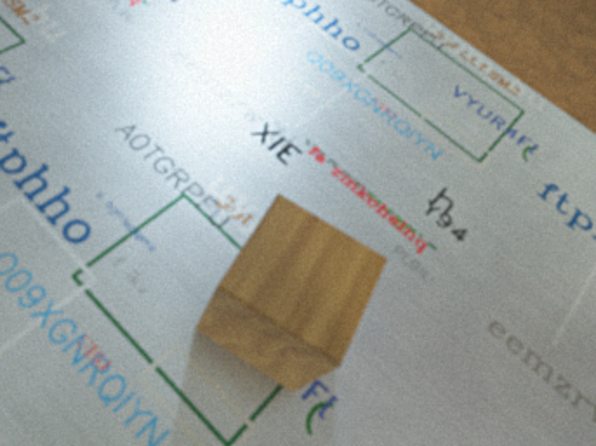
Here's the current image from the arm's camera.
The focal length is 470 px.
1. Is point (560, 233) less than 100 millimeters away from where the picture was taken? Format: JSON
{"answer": false}
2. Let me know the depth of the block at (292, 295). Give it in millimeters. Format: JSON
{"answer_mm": 124}
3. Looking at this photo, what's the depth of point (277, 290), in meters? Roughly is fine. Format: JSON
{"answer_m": 0.12}
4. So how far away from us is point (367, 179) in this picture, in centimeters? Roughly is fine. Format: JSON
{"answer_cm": 20}
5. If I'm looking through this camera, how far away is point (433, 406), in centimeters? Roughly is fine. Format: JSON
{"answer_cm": 16}
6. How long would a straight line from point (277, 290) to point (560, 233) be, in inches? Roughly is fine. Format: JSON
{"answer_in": 6}
